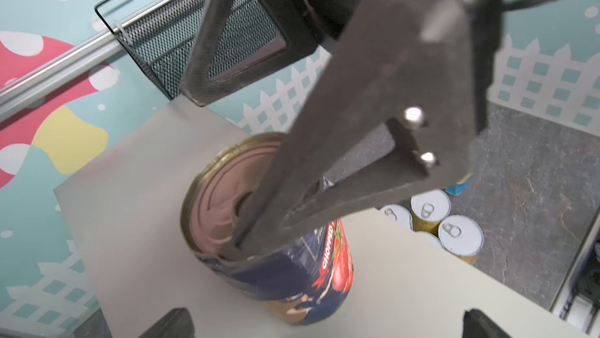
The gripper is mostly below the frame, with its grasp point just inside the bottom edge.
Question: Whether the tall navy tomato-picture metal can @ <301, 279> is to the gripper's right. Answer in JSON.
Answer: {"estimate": false}

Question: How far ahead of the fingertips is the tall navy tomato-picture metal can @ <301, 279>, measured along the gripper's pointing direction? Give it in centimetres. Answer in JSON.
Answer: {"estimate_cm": 4.2}

